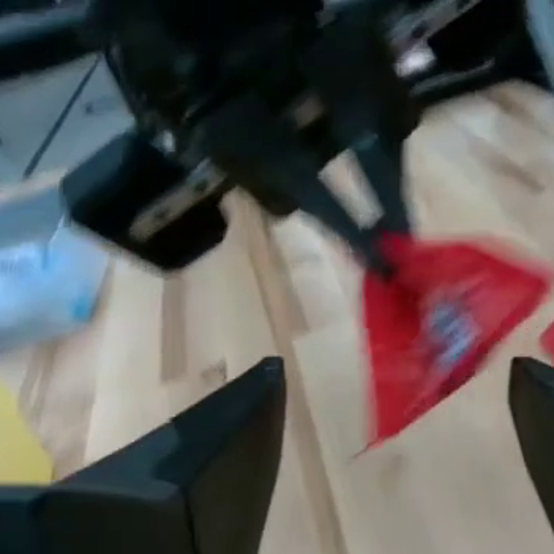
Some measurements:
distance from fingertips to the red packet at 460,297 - 0.027 meters
